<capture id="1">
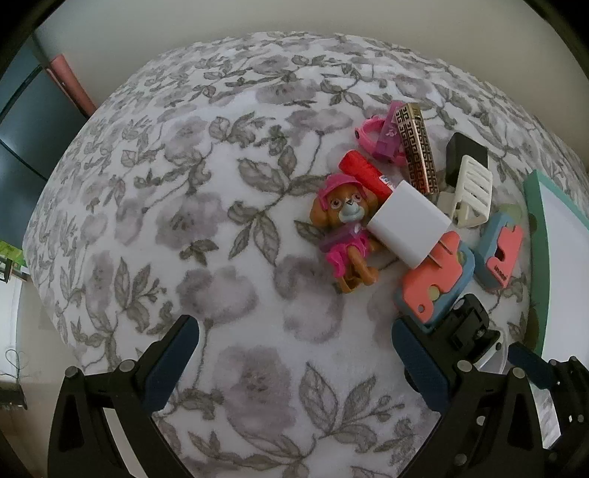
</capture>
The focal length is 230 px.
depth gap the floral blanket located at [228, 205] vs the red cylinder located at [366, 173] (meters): 0.026
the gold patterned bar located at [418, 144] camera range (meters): 0.151
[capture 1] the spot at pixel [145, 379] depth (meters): 0.053
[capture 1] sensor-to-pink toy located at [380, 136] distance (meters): 0.171
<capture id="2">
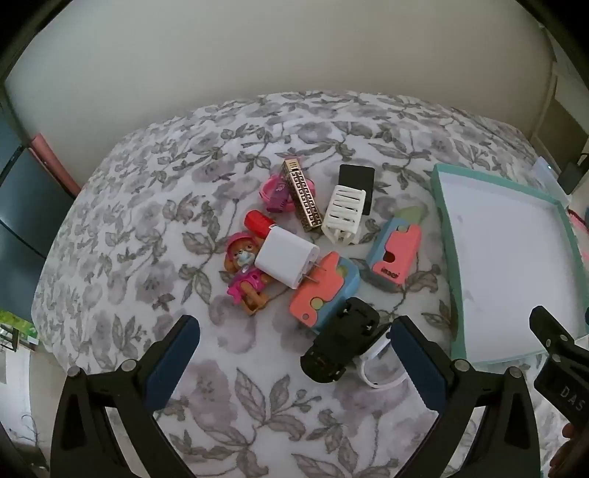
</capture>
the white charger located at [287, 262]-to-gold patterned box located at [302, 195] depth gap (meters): 0.038
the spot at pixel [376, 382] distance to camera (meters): 0.160
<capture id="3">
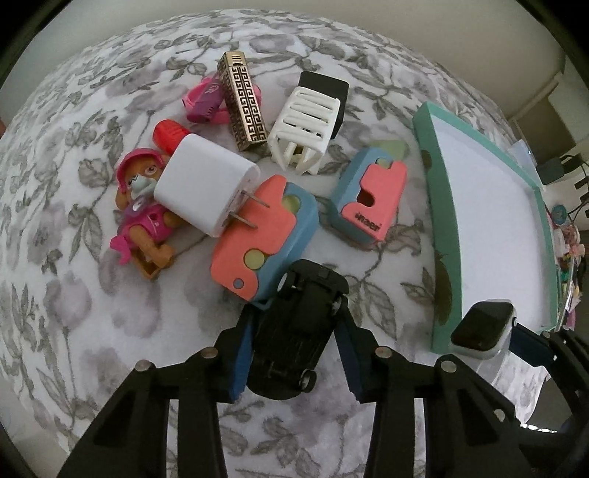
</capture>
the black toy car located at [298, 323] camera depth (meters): 0.100
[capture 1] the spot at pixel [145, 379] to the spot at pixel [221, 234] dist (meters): 0.133
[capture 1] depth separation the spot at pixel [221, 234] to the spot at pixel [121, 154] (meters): 0.069
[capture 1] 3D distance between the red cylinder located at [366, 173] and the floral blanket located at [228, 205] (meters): 0.114
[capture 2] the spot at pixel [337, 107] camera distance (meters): 0.357
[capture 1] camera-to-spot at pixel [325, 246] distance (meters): 0.139
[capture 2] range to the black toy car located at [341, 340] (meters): 0.163
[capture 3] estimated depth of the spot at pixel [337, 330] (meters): 0.105
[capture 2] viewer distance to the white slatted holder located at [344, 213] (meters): 0.191
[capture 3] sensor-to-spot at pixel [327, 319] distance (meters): 0.103
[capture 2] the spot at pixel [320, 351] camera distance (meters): 0.161
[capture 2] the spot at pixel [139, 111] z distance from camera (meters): 0.500
